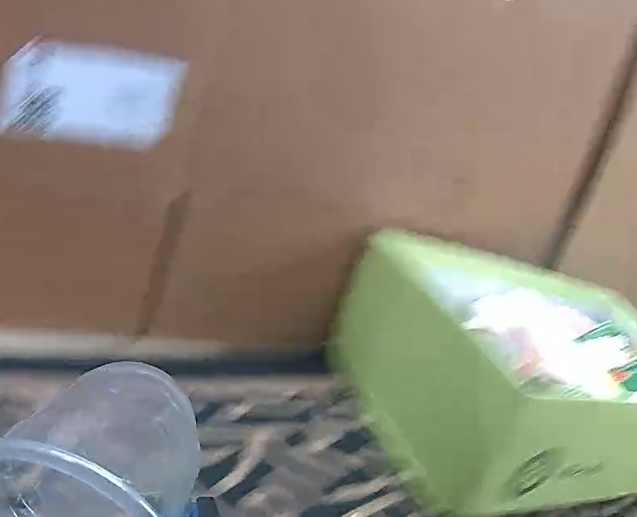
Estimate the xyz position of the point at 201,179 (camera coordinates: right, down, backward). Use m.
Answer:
(-0.062, -0.043, -0.326)

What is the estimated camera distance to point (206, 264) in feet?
1.15

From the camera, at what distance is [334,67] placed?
33.4cm

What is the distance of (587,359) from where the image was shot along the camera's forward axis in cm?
41.5

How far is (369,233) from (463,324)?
4.30 inches

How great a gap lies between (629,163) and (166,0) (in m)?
0.42

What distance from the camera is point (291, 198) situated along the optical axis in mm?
359

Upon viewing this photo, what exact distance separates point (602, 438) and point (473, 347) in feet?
0.33

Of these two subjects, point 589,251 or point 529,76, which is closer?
point 529,76

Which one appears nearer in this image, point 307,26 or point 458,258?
point 307,26

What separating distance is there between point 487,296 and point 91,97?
0.30 metres

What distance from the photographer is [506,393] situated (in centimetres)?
27.8

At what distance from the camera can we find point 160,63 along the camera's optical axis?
0.29m

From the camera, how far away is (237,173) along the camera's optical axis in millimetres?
335

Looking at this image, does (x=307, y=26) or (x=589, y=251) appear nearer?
(x=307, y=26)

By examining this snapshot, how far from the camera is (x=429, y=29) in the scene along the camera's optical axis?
0.35m

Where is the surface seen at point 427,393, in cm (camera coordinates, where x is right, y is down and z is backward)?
(6.0, 7.0, -32.4)

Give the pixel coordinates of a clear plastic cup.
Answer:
(88,455)
